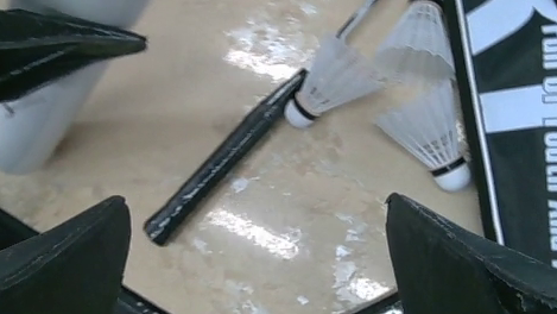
Identify whether the shuttlecocks near (335, 75) is left or right of the gripper in the image. Right.
Identify whether the racket handle near (222, 162) is left or right of the gripper in the image. Left.
how much further forward from the fingertips to the racket handle near (222, 162)
No need to be exact. Spell it out. Seventeen centimetres.
What is the depth gap between the gripper fingertips and the shuttlecocks near (335, 75), along the approach direction only? No need to be exact. Spell it out. Eighteen centimetres.
